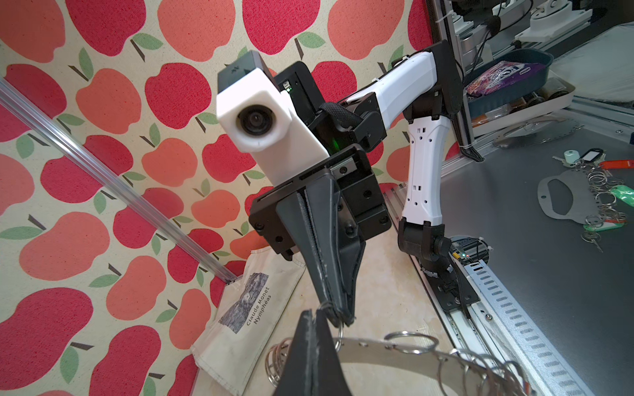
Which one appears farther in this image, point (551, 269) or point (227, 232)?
point (227, 232)

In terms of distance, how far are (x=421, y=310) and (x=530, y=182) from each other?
395 millimetres

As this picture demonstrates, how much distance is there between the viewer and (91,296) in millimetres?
582

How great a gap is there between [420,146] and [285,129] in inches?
15.00

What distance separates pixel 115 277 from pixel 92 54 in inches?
22.14

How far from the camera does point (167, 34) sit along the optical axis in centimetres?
53.7

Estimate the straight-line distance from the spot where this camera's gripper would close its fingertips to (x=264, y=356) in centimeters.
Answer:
63.0

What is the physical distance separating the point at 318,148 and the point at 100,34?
71.3 centimetres

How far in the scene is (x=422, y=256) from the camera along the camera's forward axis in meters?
0.44

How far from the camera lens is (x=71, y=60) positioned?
0.56 metres

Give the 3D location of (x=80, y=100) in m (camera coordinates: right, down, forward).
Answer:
(-0.640, -0.241, 0.612)

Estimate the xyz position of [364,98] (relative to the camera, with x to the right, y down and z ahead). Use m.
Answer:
(0.068, -0.116, 0.287)

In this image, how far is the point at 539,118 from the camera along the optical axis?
0.65 meters

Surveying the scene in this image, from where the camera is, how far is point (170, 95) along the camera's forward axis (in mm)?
608

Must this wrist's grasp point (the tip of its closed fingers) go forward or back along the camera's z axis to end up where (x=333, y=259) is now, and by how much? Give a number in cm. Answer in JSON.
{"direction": "forward", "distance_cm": 2.7}

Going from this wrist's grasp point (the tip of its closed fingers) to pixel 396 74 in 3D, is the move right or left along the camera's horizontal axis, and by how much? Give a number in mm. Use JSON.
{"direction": "right", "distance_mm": 138}

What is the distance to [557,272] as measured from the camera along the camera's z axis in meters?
0.40

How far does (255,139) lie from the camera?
0.429ft

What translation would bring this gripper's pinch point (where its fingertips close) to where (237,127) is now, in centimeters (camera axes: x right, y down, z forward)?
(-4.1, -8.6, 3.0)

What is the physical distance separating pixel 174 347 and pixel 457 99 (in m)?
0.97

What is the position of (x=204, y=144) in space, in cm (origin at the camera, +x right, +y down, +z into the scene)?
(-32.9, -14.1, 68.2)

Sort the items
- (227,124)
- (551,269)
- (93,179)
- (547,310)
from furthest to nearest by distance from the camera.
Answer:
(93,179) > (551,269) > (547,310) > (227,124)

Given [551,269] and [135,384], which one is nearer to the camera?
[551,269]

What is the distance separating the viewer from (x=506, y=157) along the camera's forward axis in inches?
24.36

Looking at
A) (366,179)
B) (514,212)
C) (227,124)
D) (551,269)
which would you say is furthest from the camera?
(514,212)

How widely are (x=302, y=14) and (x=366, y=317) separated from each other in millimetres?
689
